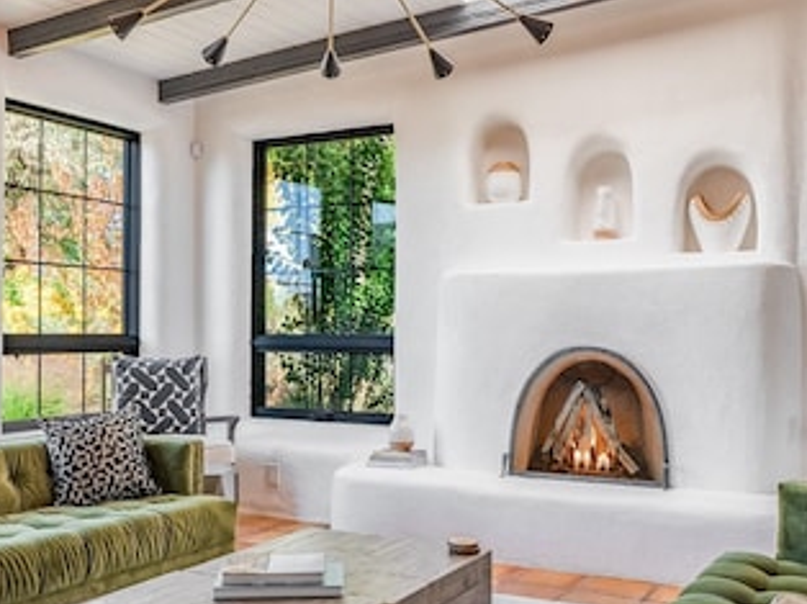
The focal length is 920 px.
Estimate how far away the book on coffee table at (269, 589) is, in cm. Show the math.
Endpoints: (214, 585), (345, 581)
True size ≈ 35.0 cm
Apparent size = √((345 - 214)² + (585 - 581)²) = 131 px
Distance from the camera = focal length × true size / apparent size = 920 × 35.0 / 131 = 245.8 cm
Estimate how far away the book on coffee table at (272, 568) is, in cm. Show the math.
Endpoints: (221, 571), (328, 568)
True size ≈ 29.6 cm
Apparent size = √((328 - 221)² + (571 - 568)²) = 107 px
Distance from the camera = focal length × true size / apparent size = 920 × 29.6 / 107 = 254.5 cm
